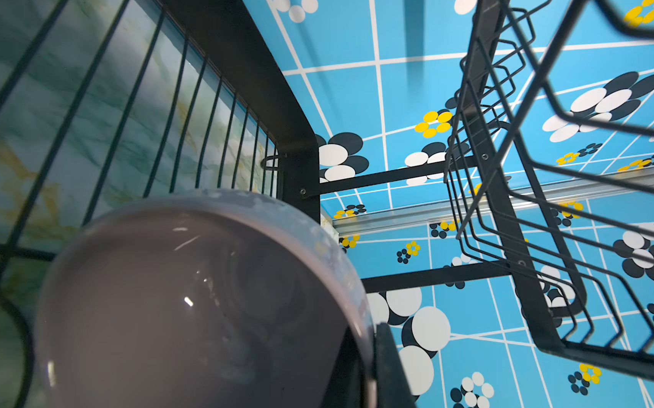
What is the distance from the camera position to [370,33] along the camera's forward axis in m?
0.250

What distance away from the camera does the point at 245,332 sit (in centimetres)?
13.2

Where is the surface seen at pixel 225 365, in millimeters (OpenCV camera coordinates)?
(-46, 70, 129)

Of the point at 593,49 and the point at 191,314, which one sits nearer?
the point at 191,314

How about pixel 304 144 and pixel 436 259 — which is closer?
pixel 304 144

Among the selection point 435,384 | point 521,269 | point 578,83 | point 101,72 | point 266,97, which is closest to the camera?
point 101,72

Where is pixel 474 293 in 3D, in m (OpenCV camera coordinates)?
(0.300, 0.168, 0.494)

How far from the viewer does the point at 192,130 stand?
0.708 feet

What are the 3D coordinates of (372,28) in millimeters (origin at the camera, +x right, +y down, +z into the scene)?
(46, -164, 246)

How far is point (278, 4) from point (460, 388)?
1.957 feet

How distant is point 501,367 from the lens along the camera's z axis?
0.438 meters

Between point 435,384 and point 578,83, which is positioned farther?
point 435,384

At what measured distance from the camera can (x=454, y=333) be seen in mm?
481

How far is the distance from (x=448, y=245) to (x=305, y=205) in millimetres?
405

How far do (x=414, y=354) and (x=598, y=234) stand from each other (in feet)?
1.447

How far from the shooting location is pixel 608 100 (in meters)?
0.317

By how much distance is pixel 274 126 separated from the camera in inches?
10.99

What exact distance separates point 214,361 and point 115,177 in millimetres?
110

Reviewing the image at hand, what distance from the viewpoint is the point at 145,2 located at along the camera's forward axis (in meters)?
0.177

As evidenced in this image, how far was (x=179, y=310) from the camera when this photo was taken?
12.5 cm

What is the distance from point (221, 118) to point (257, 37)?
0.254 feet

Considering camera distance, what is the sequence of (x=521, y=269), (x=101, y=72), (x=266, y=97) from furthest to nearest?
1. (x=266, y=97)
2. (x=521, y=269)
3. (x=101, y=72)

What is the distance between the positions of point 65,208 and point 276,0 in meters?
0.208
